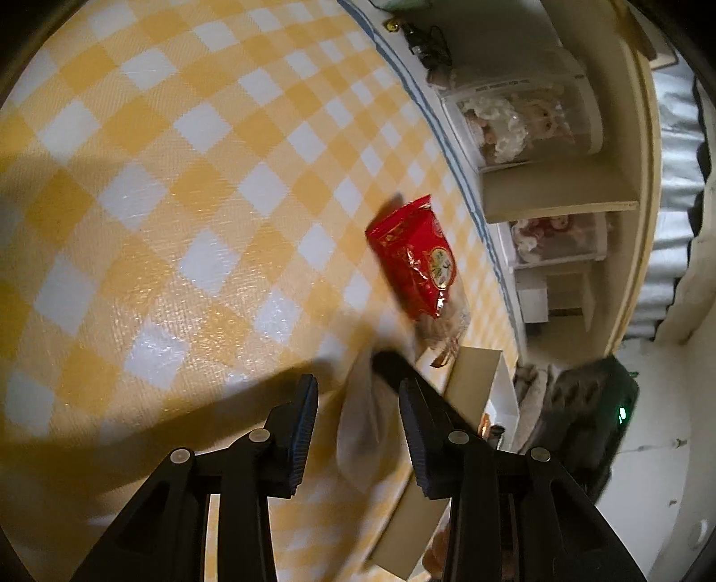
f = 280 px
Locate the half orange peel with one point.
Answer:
No half orange peel visible.
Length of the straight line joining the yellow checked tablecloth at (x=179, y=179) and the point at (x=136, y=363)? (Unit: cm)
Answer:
7.3
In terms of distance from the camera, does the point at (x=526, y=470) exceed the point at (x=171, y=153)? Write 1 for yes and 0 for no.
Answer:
0
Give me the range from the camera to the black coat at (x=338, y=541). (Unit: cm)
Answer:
Not in view.
